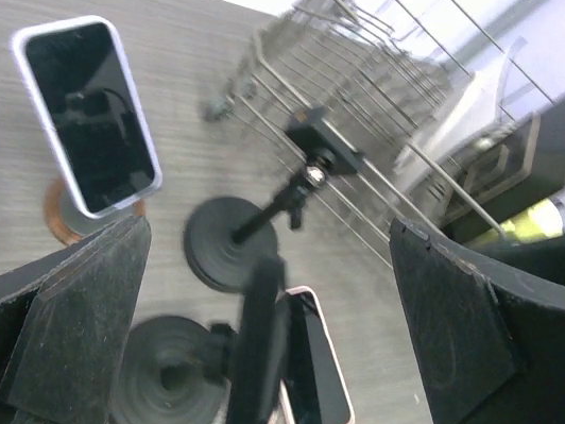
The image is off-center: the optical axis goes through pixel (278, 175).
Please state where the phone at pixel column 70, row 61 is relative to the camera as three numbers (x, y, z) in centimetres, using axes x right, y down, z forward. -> (-15.3, -8.4, 30.4)
